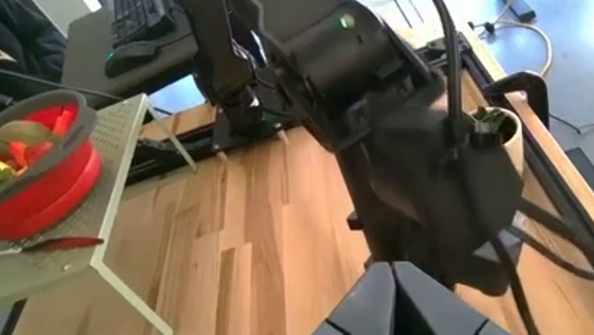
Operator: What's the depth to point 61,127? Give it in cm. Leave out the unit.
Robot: 53.3
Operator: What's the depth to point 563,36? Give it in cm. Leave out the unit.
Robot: 211.7
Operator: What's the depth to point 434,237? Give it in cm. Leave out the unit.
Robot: 24.4
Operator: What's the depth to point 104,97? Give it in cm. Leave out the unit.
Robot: 100.0
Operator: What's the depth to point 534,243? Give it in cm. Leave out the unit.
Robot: 45.3
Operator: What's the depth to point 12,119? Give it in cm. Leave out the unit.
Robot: 60.2
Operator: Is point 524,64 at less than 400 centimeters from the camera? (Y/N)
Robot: Y
